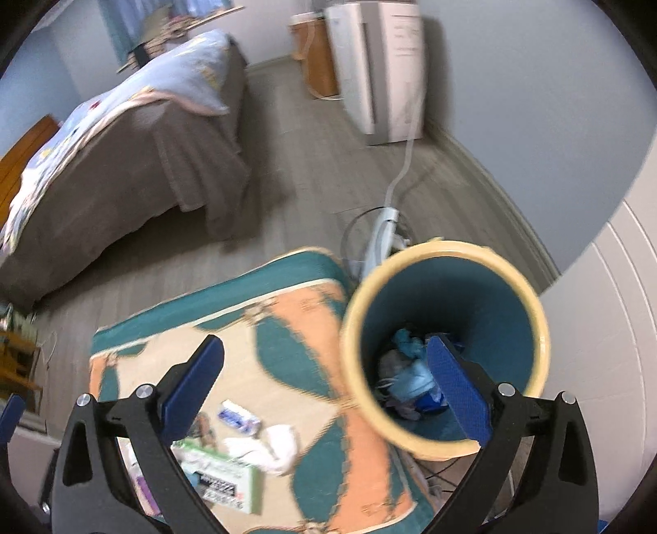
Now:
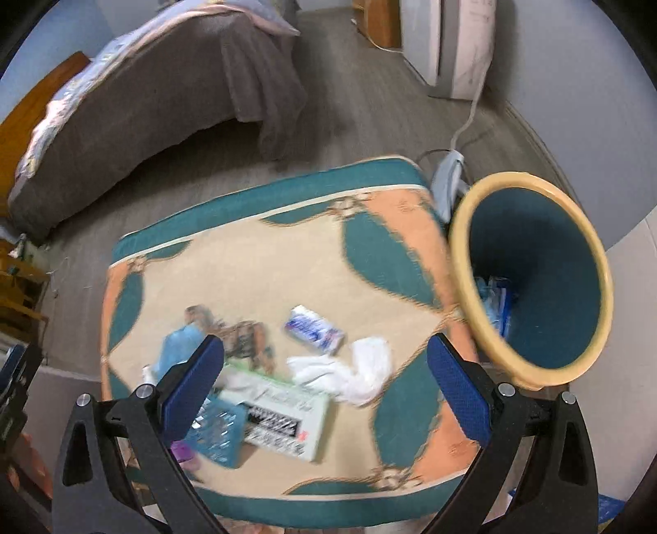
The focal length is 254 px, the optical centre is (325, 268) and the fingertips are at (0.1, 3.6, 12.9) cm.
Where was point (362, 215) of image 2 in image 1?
[269, 319]
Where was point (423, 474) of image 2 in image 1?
[340, 527]
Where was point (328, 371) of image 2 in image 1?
[252, 449]
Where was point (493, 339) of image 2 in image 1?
[381, 423]
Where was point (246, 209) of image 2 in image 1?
[183, 316]
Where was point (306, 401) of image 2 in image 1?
[238, 471]
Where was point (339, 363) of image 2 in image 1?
[259, 444]
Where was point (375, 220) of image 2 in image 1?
[280, 323]
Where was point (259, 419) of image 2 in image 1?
[208, 483]
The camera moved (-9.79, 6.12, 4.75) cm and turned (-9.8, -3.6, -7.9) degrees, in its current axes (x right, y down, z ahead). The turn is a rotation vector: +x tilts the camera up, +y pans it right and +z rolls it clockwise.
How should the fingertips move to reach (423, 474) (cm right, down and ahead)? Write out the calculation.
Same point in image 1: (340, 527)
Lens distortion: too large to triangulate
Depth ≈ 16.1 cm
Right of the camera ≈ 9.0 cm
Down from the camera ≈ 18.9 cm
From the fingertips = (right, down, depth) − fingertips = (9.0, 18.9, 16.1) − (0.1, 3.6, 12.9) = (8.9, 15.3, 3.2) cm
Between the fingers? no
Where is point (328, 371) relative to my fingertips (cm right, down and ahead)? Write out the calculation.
Same point in image 1: (252, 449)
Lens distortion: too large to triangulate
Depth ≈ 22.2 cm
Right of the camera ≈ 0.3 cm
Down from the camera ≈ 9.5 cm
From the fingertips = (right, down, depth) − fingertips = (0.3, 9.5, 22.2) − (0.1, 3.6, 12.9) = (0.2, 5.9, 9.3) cm
Between the fingers? no
